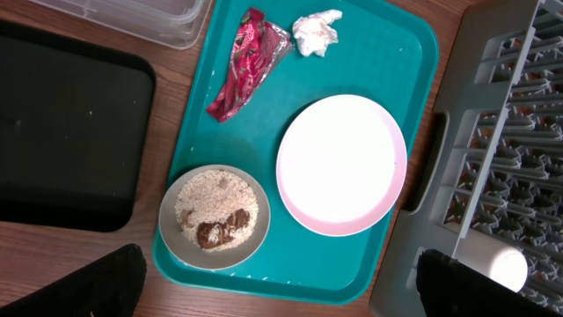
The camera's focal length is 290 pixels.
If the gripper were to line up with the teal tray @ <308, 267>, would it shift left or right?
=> right
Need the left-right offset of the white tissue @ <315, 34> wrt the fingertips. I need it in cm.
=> 3.9 cm right
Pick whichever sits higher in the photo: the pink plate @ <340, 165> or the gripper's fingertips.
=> the pink plate @ <340, 165>
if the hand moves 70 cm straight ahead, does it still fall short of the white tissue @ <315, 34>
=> no
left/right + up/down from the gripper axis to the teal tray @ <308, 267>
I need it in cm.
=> 3.6 cm right and 24.0 cm down
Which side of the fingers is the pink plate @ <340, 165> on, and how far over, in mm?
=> 79 mm right
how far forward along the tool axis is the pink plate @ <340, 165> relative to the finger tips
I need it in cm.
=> approx. 27.5 cm
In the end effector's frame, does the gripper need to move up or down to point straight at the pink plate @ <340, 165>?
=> down
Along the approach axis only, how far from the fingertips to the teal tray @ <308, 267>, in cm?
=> approx. 22.2 cm
